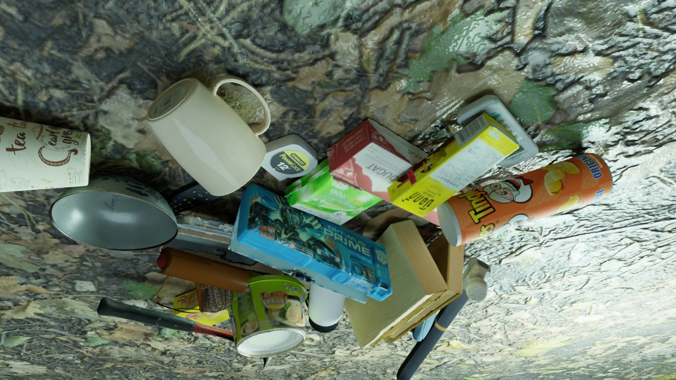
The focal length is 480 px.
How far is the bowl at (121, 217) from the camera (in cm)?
62.3
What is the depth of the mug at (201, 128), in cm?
49.9
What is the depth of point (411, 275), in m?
0.756
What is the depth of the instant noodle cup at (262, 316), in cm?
83.0
